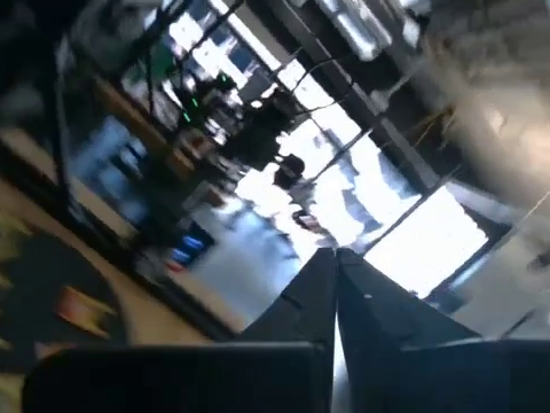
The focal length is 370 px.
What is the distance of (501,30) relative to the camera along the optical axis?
9.323 feet

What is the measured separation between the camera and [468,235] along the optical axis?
3901 mm

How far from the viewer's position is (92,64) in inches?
71.35

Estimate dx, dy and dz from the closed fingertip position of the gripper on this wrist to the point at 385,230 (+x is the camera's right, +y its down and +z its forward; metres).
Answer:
(1.205, 0.240, 3.948)

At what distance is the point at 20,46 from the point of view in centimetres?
65.8

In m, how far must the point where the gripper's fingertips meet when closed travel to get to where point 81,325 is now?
0.597

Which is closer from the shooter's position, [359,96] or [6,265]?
[6,265]

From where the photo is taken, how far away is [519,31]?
2707 mm

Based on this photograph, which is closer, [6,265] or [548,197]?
[6,265]

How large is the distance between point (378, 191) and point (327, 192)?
1.860 ft

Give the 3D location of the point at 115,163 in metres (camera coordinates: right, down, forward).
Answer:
(-1.010, -0.274, 2.471)

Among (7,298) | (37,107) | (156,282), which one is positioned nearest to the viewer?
(7,298)

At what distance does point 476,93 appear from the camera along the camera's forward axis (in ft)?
11.885

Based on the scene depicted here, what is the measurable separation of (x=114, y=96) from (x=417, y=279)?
345.6 centimetres

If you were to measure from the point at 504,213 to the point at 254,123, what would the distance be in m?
4.088

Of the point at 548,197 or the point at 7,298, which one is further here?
the point at 548,197

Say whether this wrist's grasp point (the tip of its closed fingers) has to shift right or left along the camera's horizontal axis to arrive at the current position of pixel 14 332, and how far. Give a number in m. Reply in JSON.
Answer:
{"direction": "left", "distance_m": 0.348}

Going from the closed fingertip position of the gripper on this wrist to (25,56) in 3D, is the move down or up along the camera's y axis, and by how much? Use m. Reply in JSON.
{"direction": "up", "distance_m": 0.270}

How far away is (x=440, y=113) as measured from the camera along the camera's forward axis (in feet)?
12.735

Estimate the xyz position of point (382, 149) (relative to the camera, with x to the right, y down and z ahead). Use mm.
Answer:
(1165, -615, 3983)

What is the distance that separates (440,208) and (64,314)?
3976 millimetres

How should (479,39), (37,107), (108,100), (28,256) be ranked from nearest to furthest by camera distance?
(28,256), (37,107), (108,100), (479,39)

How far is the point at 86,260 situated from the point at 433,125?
3913 millimetres

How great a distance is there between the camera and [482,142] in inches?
149.24

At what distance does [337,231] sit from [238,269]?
1151mm

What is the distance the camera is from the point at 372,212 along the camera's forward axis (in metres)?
4.070

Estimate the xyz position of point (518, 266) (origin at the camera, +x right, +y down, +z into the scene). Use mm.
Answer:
(2492, 616, 3618)
